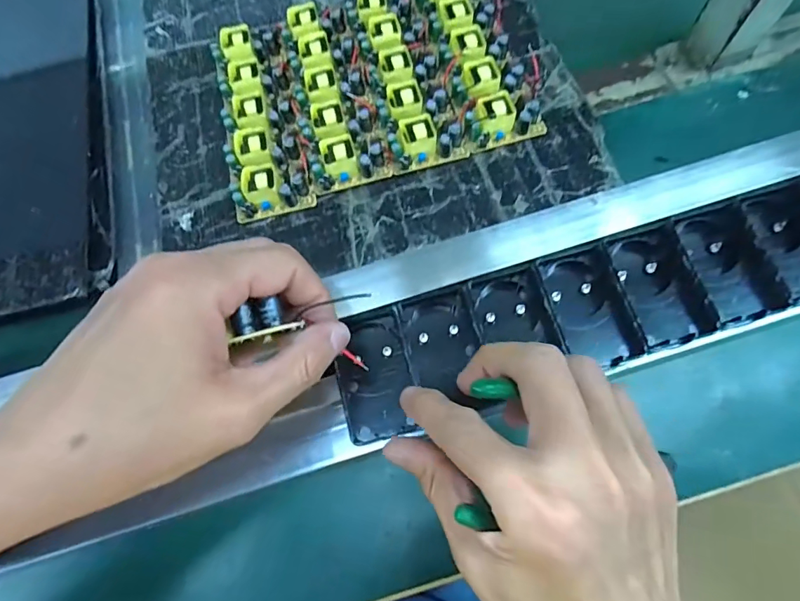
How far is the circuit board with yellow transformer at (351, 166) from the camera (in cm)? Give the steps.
Endpoints: (324, 191), (390, 174)
True span ≈ 5.3 cm
Span in the image = √((390 − 324)² + (191 − 174)²) = 68 px
Focal length ≈ 460 px
Depth = focal length × true span ÷ span in the image = 460 × 5.3 ÷ 68 = 35.9 cm
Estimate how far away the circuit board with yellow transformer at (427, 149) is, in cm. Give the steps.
Endpoints: (394, 172), (470, 152)
True span ≈ 6.2 cm
Span in the image = √((470 − 394)² + (172 − 152)²) = 79 px
Depth = focal length × true span ÷ span in the image = 460 × 6.2 ÷ 79 = 36.1 cm
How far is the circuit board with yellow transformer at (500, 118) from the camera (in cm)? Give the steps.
Endpoints: (468, 143), (544, 122)
True span ≈ 6.3 cm
Span in the image = √((544 − 468)² + (143 − 122)²) = 79 px
Depth = focal length × true span ÷ span in the image = 460 × 6.3 ÷ 79 = 36.7 cm
